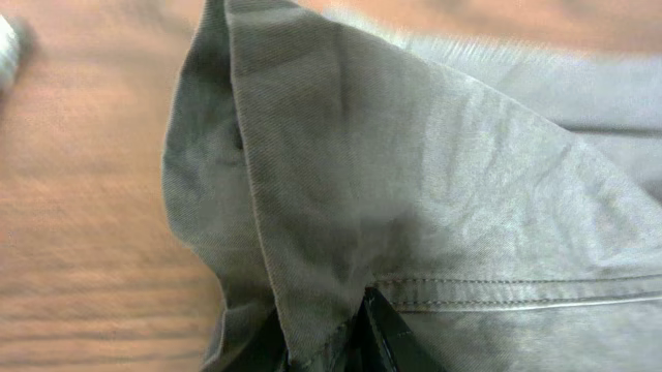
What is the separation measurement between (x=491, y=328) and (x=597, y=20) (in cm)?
22.6

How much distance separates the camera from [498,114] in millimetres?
194

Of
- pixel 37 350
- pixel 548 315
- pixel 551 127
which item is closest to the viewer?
pixel 37 350

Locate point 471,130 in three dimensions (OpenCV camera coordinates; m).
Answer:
(0.078, -0.032, 0.190)

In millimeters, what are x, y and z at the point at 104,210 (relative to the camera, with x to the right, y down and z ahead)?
(-112, 11, 162)

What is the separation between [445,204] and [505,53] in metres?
0.12

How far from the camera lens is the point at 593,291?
17.1 cm

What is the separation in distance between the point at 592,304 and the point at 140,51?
283 millimetres

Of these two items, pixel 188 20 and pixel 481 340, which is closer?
pixel 481 340

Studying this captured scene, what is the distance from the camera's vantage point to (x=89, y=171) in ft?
0.55

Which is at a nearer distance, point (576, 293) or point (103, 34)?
point (576, 293)

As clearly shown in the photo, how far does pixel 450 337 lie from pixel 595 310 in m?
0.08

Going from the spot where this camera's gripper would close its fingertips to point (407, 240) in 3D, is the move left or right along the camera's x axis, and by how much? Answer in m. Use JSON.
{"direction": "right", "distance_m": 0.037}

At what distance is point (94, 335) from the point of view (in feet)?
0.47

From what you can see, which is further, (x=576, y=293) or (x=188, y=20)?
(x=188, y=20)

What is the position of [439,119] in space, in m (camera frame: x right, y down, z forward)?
(0.060, -0.038, 0.191)

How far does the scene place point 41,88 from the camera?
18.2cm

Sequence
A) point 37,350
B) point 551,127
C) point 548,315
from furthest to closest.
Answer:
point 551,127 → point 548,315 → point 37,350

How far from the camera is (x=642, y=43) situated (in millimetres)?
228

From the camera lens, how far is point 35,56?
18.8 centimetres

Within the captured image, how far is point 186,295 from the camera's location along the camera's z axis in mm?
153

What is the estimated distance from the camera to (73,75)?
18.6 centimetres

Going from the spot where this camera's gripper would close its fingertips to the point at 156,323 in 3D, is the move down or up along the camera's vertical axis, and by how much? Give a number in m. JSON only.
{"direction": "down", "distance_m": 0.027}

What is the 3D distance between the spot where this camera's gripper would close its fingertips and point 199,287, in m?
0.09

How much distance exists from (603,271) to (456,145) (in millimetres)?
100

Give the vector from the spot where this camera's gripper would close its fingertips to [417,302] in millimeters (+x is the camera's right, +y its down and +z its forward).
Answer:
(41, 22, 65)
